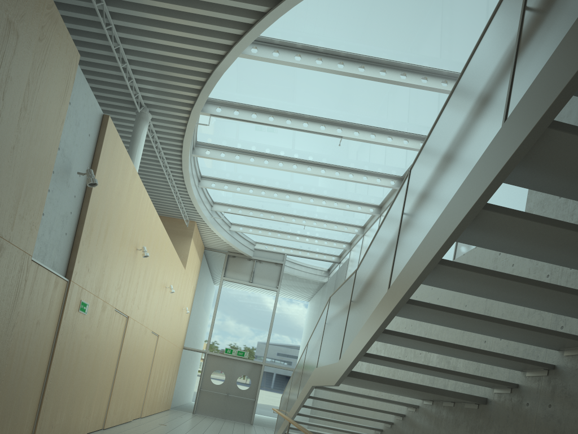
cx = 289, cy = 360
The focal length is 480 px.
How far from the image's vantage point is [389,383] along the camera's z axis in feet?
15.8

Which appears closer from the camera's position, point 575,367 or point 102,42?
point 575,367

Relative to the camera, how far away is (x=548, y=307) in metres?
3.33

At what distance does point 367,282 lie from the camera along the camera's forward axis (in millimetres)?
4427

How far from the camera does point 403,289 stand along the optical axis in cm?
319

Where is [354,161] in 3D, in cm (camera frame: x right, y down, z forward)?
(132, -402, 972)

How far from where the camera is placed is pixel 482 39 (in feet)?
8.88

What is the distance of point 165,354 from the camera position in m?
13.1

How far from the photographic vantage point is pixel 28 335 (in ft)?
16.2

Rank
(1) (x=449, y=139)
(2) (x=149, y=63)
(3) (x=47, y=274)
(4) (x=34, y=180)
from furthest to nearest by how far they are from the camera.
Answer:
(2) (x=149, y=63) → (3) (x=47, y=274) → (4) (x=34, y=180) → (1) (x=449, y=139)

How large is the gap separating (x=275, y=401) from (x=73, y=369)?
10.6 meters

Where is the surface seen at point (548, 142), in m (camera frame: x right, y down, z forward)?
(1.10, -0.92, 2.03)

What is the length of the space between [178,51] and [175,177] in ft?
14.4

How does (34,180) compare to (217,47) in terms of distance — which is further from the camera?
(217,47)

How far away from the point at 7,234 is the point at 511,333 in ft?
13.8

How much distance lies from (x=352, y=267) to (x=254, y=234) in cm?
325

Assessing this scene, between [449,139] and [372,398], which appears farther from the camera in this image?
[372,398]

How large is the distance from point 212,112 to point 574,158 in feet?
24.2

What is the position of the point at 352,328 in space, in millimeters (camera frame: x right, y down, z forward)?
(619, -312, 4672)

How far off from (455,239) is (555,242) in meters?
0.57

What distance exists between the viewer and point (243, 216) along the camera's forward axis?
14.1 meters

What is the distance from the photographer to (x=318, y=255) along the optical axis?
55.6 feet

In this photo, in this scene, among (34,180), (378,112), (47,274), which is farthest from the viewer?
(378,112)
